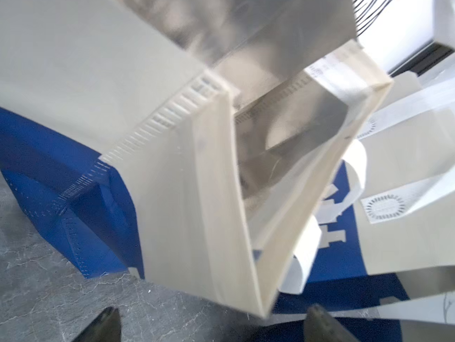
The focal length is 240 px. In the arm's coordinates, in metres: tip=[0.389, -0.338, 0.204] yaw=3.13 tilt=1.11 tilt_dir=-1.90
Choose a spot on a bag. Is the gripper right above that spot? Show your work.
Bag: pixel (155, 156)
Spot straight below the gripper: (211, 316)
Error right in the image ≈ -0.037 m
Error up in the image ≈ 0.049 m
Image right, in the arm's axes = (cos(yaw), sin(yaw)) = (cos(3.13), sin(3.13)) = (-1.000, 0.012)
Image up, in the arm's axes = (-sin(yaw), cos(yaw)) = (-0.012, -1.000)
Move = error right × image right + error up × image up = -0.037 × (-1.000, 0.012) + 0.049 × (-0.012, -1.000) = (0.036, -0.049) m
New position = tip + move = (0.389, -0.338) + (0.036, -0.049) = (0.425, -0.387) m
Distance to move = √(0.036² + (-0.049)²) = 0.061 m
Lined up (within 0.02 m)? 0.061 ≥ 0.02, so no
